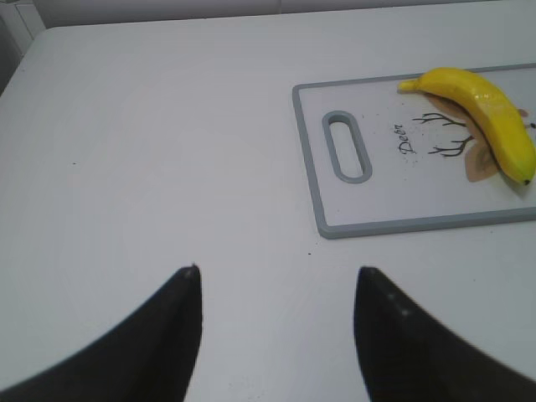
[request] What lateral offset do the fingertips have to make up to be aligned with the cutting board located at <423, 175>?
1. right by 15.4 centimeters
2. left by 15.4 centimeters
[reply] 1. right by 15.4 centimeters
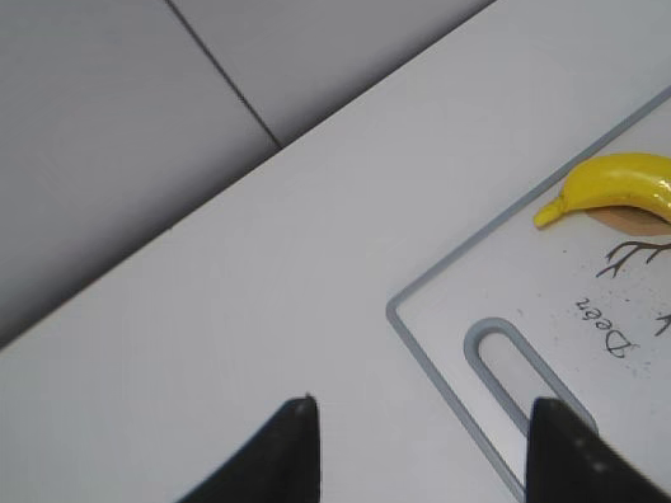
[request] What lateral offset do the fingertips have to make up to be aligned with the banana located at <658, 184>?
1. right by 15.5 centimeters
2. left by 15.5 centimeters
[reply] 1. right by 15.5 centimeters
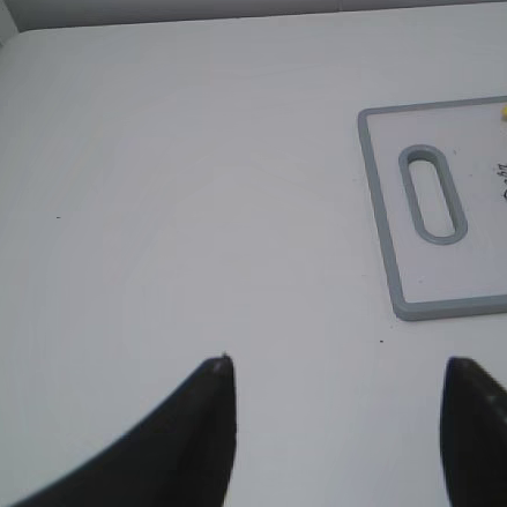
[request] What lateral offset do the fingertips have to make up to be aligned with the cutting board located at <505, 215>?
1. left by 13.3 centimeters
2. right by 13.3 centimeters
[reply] 2. right by 13.3 centimeters
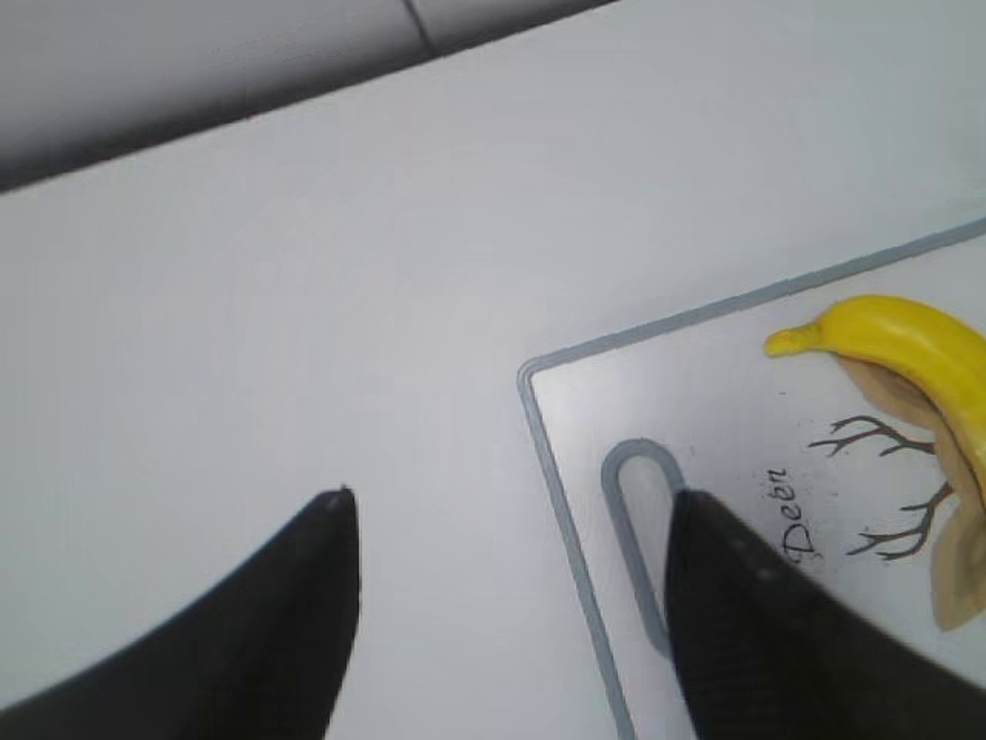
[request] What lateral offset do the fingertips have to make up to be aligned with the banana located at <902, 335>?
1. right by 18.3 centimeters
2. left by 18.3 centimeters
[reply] 1. right by 18.3 centimeters
